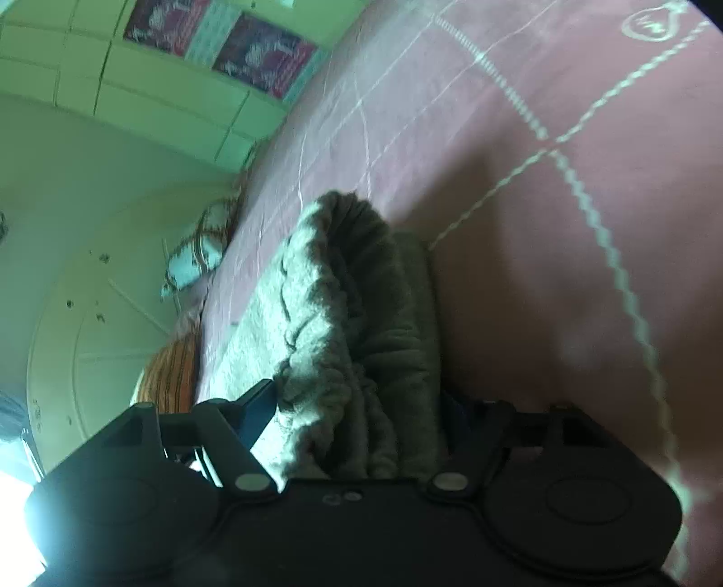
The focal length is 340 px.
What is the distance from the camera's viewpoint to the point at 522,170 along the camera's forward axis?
0.387 ft

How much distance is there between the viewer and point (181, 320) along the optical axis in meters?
0.955

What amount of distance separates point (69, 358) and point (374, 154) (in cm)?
128.5

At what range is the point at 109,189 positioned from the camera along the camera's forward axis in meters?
1.292

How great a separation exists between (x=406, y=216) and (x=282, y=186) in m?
0.399

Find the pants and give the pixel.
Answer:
(343, 325)

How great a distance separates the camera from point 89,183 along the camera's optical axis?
1.227 meters

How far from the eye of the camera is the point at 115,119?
55.23 inches

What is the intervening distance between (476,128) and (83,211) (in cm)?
171.6

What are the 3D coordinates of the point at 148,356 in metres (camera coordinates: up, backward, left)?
(-0.186, -1.116, 0.795)

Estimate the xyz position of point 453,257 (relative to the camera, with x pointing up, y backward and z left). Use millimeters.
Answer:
(22, -142, -41)

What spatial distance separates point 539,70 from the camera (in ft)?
0.395

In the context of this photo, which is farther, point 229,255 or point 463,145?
point 229,255

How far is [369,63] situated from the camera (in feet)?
1.250

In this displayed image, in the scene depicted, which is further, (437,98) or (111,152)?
(111,152)

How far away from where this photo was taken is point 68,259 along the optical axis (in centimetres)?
103.8

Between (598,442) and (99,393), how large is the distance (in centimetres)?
133.9

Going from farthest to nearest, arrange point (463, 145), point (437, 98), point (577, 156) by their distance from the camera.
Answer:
point (437, 98), point (463, 145), point (577, 156)
